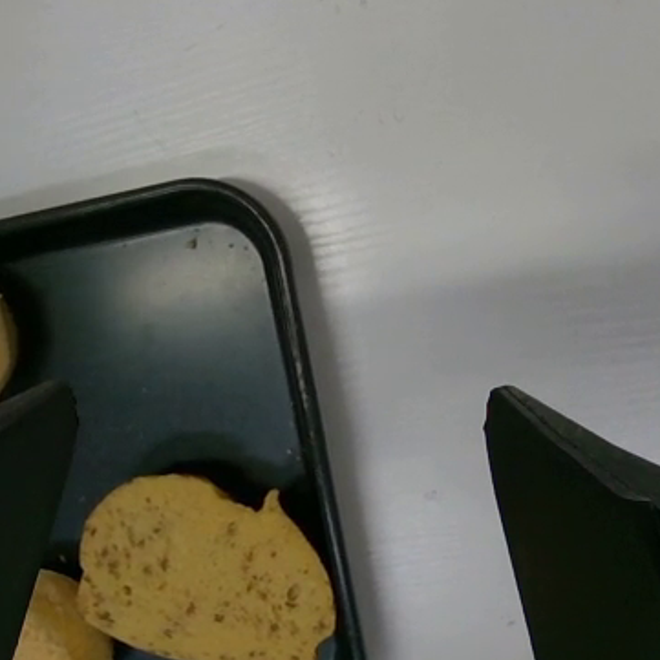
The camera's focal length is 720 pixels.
- The small round bread at (x=63, y=657), left or right of the fingertips, and how much? (Unit: cm) Leave out the unit. Count right as positive.
= -9.4
- what depth is the small round bread at (x=63, y=657) at
(Unit: cm) Leave out the unit.
= 29.4
